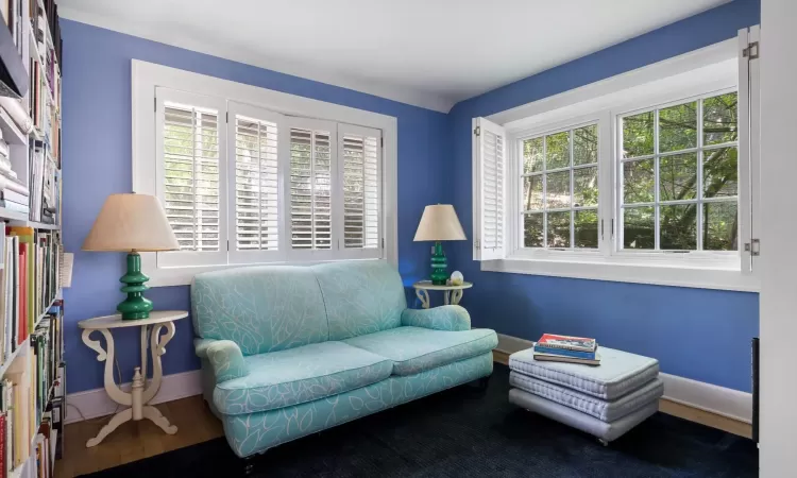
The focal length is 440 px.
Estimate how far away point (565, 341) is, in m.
2.547
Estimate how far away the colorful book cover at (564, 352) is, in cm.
248.4
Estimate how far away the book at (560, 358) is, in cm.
246.9
